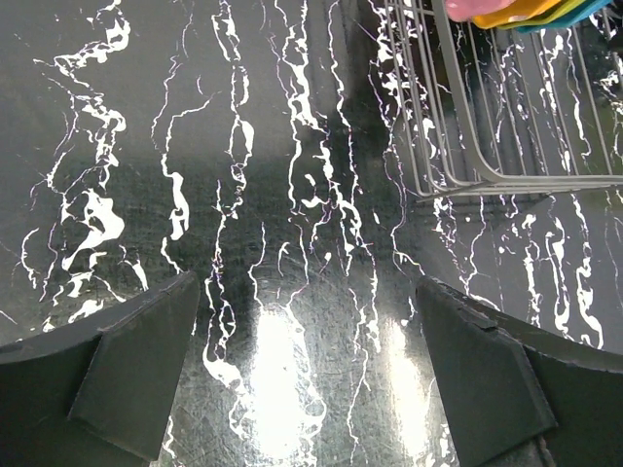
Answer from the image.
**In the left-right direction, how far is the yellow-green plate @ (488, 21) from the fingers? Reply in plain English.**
Roughly 177 mm right for the yellow-green plate @ (488, 21).

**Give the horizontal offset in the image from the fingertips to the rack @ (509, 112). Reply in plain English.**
Should be 220 mm right.

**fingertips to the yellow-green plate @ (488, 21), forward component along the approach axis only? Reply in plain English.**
330 mm more.

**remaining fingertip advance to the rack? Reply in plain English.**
Roughly 299 mm.

